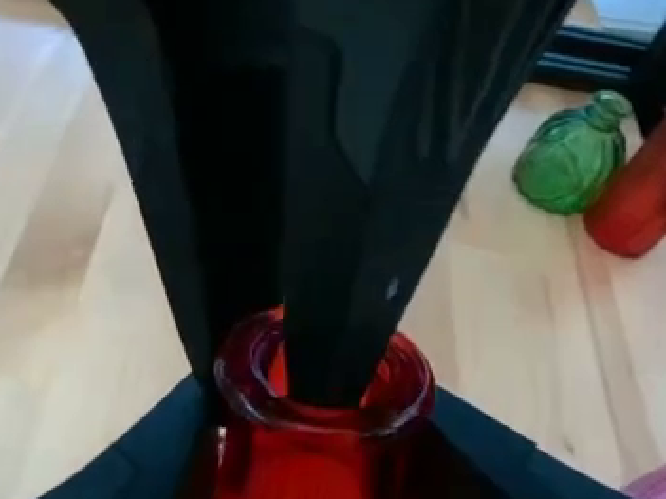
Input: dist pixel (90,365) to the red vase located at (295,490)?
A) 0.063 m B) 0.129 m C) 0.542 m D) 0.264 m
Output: D
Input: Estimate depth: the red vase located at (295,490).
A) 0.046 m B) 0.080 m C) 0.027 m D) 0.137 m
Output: B
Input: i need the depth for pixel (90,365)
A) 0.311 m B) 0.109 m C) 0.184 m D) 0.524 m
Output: A
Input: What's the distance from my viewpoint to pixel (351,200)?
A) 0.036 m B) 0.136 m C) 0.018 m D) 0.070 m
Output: D
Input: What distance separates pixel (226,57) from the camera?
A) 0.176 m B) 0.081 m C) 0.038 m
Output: B
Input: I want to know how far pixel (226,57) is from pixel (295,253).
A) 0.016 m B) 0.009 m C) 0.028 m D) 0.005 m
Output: C
